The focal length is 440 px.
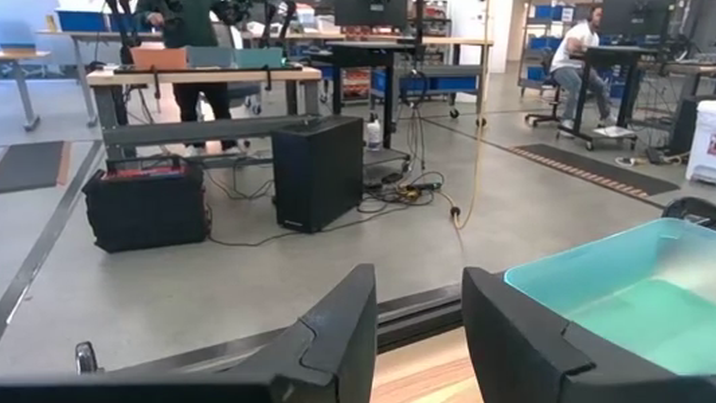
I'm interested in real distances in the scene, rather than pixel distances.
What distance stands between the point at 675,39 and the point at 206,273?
447.0cm

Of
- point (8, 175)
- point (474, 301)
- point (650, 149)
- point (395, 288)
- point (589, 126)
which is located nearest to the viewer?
point (474, 301)

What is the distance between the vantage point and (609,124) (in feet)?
14.608

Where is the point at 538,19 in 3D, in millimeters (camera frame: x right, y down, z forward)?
(2240, -2265, 5302)

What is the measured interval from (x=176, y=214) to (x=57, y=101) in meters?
3.956

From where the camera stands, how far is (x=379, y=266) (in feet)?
7.136

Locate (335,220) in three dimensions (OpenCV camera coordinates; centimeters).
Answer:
(-13.5, 11.9, 265.1)

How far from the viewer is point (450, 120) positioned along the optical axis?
5.065 meters

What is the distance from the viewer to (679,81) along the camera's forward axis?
14.181ft

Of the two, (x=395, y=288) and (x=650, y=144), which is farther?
(x=650, y=144)

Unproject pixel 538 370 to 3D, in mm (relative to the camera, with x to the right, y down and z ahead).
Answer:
(27, 26, 64)

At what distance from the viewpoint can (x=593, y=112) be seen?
15.677 feet

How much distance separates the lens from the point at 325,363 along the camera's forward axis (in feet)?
0.197

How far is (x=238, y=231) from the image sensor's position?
8.242 ft

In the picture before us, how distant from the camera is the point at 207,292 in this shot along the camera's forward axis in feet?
6.440

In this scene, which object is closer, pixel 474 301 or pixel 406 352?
pixel 474 301

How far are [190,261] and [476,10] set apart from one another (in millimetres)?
5037

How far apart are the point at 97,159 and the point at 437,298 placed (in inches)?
155.92

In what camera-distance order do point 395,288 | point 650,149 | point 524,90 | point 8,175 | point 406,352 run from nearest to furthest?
1. point 406,352
2. point 395,288
3. point 8,175
4. point 650,149
5. point 524,90

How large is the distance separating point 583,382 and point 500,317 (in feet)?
0.079

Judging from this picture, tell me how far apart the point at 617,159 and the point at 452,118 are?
1884mm

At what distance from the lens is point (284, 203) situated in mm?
2500

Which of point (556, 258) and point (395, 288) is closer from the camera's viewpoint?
point (556, 258)
